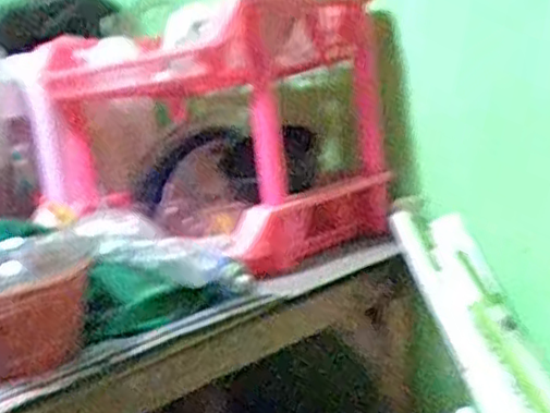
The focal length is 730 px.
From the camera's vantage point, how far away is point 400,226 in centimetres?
100.0

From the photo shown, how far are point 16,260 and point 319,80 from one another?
1.864 feet

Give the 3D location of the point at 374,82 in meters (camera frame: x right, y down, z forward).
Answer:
(0.143, -0.179, 1.064)

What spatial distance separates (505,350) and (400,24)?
463mm

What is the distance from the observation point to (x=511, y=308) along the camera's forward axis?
0.98m

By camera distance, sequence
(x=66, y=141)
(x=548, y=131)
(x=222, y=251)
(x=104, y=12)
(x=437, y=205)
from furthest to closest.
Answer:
(x=104, y=12), (x=66, y=141), (x=437, y=205), (x=548, y=131), (x=222, y=251)

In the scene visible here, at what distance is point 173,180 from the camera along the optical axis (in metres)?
1.10

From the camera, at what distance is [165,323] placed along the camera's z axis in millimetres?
782

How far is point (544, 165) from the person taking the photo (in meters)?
0.94

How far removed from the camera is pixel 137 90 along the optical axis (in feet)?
3.92

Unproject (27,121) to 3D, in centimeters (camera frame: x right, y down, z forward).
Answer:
(-36.8, -12.6, 108.8)

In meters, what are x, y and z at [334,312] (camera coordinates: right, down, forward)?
(0.083, 0.147, 1.015)

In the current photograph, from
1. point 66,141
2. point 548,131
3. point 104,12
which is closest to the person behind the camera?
point 548,131

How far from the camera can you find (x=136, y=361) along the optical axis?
0.75 m

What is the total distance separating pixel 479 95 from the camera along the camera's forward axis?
953 mm

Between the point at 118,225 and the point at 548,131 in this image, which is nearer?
the point at 118,225

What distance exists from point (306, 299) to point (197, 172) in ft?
0.91

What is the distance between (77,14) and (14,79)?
0.758 feet

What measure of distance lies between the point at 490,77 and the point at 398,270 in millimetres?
303

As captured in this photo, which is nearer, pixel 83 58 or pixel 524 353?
pixel 524 353

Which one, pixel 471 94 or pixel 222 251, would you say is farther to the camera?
pixel 471 94

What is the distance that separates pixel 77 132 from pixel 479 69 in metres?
0.61

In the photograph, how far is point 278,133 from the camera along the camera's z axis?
35.62 inches
